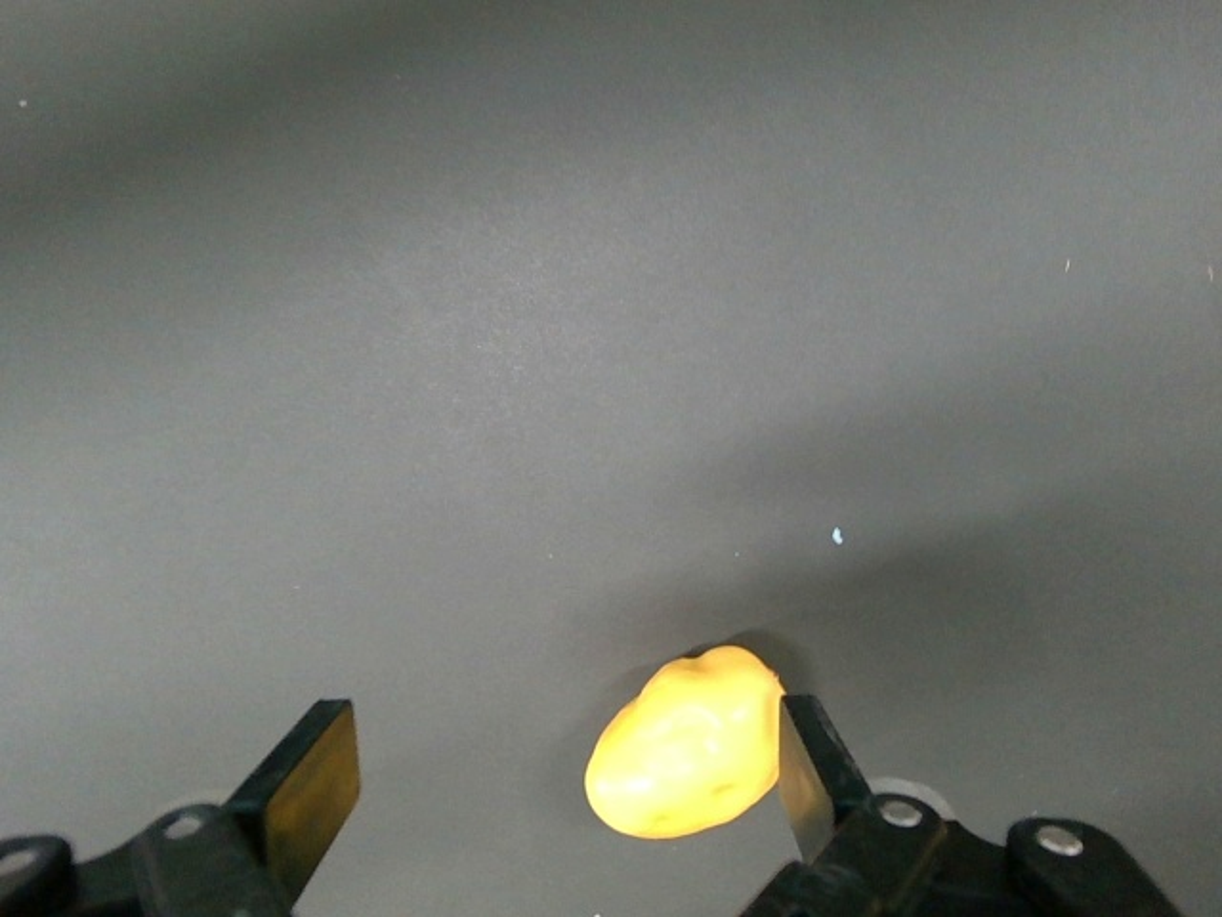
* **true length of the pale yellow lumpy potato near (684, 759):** 3.4 inches.
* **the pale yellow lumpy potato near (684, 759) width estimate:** 2.4 inches.
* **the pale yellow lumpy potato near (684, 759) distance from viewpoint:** 11.1 inches.
